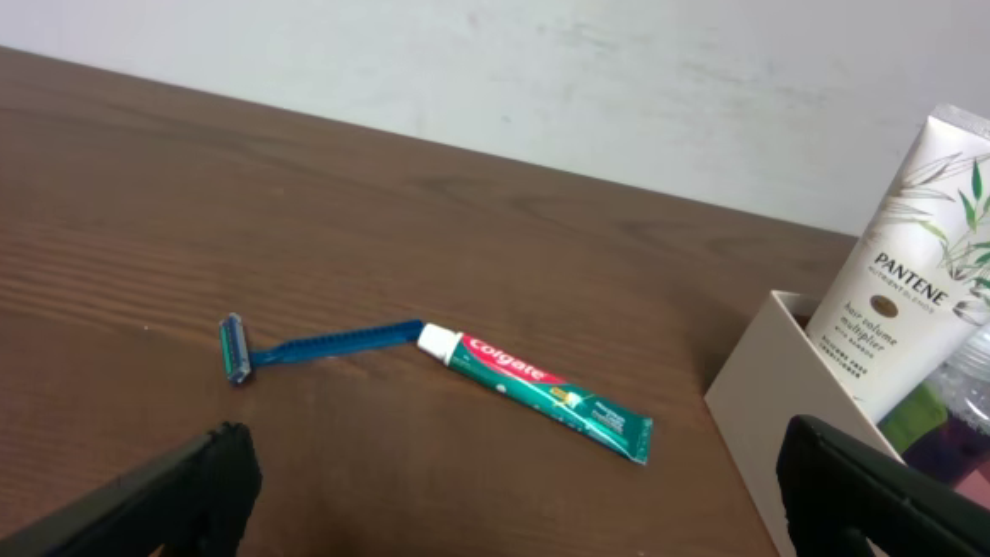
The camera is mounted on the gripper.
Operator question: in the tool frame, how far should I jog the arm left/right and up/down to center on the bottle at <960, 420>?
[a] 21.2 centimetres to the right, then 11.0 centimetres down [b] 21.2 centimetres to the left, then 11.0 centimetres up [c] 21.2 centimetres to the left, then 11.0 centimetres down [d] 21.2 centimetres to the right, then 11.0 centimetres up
a
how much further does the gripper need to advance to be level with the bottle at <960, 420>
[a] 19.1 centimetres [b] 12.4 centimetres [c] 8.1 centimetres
b
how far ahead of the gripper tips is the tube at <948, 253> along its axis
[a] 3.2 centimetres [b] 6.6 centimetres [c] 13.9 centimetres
c
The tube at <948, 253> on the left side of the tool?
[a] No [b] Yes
a
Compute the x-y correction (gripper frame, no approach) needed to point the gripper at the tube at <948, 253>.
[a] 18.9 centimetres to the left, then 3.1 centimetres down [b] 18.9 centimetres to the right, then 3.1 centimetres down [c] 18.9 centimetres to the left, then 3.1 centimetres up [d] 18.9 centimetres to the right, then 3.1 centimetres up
b
